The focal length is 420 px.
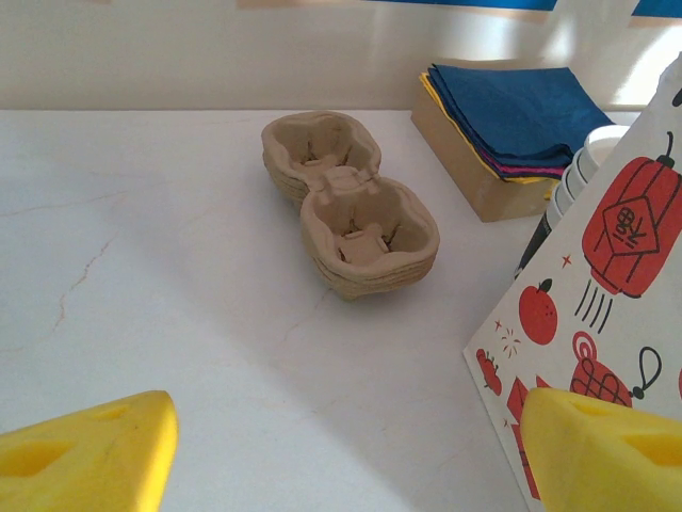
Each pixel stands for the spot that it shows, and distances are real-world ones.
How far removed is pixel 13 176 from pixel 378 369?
415mm

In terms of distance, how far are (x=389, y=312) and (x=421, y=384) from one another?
0.069 meters

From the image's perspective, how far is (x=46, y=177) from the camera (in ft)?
1.409

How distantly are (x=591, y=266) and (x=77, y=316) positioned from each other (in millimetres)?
364

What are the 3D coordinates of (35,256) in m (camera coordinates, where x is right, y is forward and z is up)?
(-0.271, 0.367, -0.001)

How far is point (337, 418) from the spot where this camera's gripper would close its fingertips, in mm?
229

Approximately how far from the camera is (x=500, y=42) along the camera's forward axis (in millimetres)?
573

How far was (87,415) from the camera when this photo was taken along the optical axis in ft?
0.258

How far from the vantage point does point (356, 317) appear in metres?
0.363

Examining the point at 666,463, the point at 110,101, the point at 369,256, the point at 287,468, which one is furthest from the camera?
the point at 110,101

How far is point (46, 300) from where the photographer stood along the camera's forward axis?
0.341 metres

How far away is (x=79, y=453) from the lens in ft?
0.216

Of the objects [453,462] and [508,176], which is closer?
[453,462]

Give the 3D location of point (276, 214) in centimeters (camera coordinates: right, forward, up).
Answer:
(-6.7, 43.1, 4.2)

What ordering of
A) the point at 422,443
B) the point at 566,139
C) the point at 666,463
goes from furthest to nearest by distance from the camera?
the point at 566,139 → the point at 422,443 → the point at 666,463

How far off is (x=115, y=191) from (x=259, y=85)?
23.9cm

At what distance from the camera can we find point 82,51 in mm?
484

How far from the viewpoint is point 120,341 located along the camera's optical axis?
325 mm

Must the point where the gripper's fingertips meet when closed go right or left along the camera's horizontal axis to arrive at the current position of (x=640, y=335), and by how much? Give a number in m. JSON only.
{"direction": "right", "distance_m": 0.131}

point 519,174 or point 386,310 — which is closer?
point 386,310

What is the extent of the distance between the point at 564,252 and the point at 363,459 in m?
0.189

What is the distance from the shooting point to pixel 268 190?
1.488ft

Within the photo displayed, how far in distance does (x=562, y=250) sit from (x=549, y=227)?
0.112 m

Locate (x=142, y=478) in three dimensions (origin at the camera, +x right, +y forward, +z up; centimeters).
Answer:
(-3.9, 8.0, -4.3)

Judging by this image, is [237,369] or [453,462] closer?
[453,462]

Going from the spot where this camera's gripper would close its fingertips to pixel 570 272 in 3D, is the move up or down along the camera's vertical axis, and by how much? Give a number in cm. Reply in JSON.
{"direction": "up", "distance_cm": 2.6}

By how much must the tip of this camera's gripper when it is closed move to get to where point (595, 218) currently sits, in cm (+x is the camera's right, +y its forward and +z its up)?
(12.4, 11.2, 5.3)
